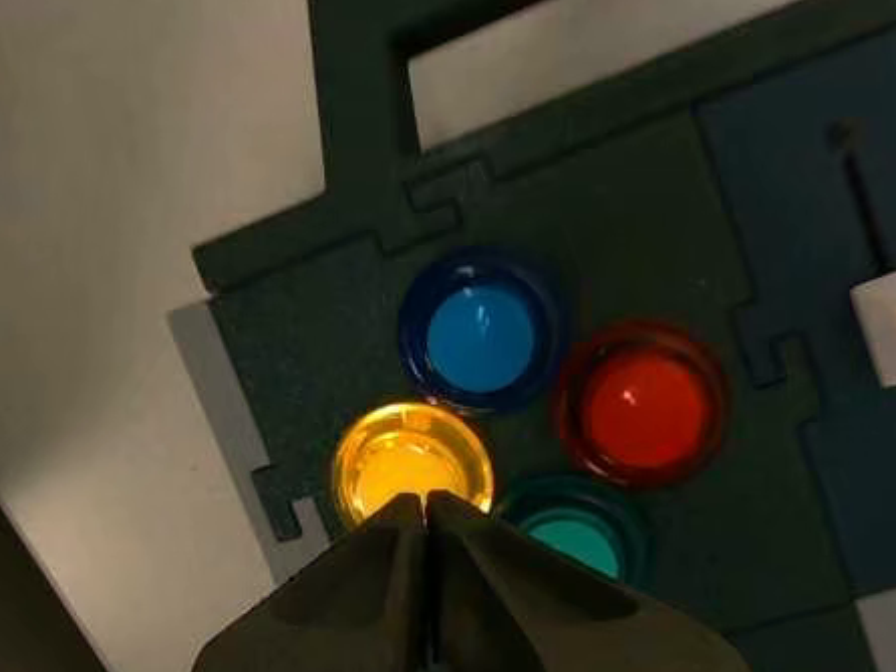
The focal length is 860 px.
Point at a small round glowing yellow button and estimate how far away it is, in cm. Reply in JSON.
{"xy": [411, 461], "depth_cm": 17.5}
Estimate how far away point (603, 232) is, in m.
0.165
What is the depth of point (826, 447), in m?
0.163
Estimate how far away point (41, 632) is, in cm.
47.7
